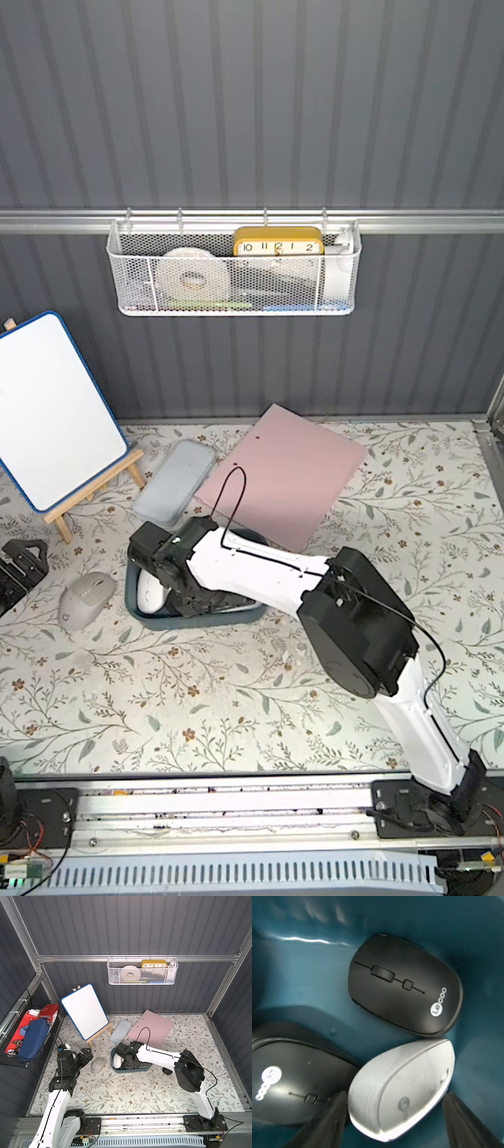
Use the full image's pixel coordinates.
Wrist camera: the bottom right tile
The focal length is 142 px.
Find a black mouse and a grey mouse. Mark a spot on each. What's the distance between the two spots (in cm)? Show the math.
Black mouse: at (288, 1081), depth ≈ 8.6 cm
Grey mouse: at (402, 1092), depth ≈ 8.7 cm
Difference across the image ≈ 6.9 cm
Depth difference = 8.7 - 8.6 = 0.1 cm
Distance = sqrt(difference across the image^2 + depth difference^2) = sqrt(6.9^2 + 0.1^2) = 6.9 cm
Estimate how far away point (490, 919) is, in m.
0.080
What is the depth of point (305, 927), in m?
0.098
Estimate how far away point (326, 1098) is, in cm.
9.5
